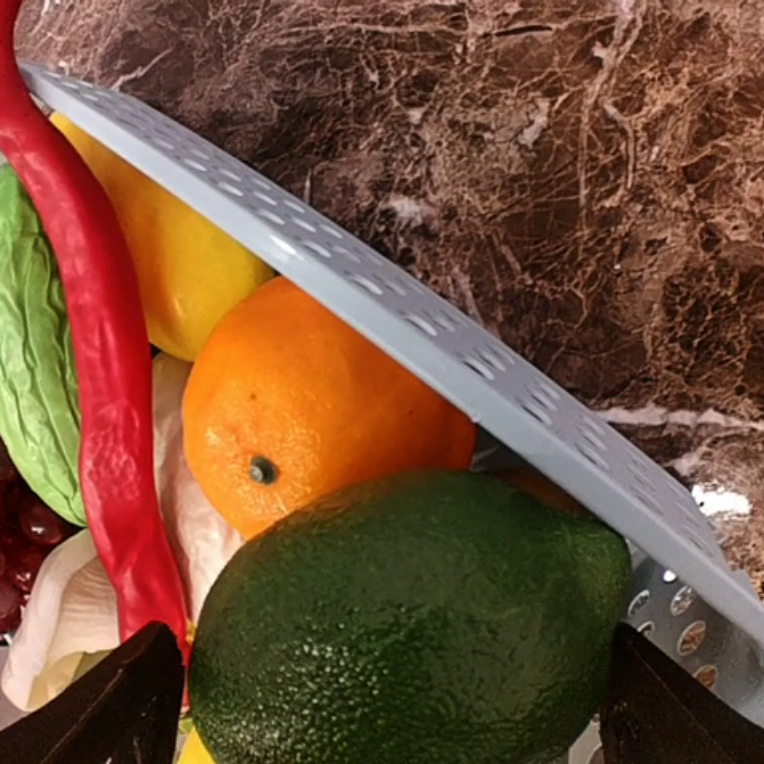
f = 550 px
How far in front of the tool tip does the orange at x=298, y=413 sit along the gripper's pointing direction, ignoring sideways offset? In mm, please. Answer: 32 millimeters
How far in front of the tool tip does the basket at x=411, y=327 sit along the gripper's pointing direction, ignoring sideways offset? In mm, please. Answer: 19 millimeters
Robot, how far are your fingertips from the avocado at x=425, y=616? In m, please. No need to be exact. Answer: 0.03 meters
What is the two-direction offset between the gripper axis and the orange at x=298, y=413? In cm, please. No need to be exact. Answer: 2 centimeters to the left / 4 centimeters up
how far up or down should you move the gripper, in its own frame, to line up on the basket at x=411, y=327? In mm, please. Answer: 58 millimeters up
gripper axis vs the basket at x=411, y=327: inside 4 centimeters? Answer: no
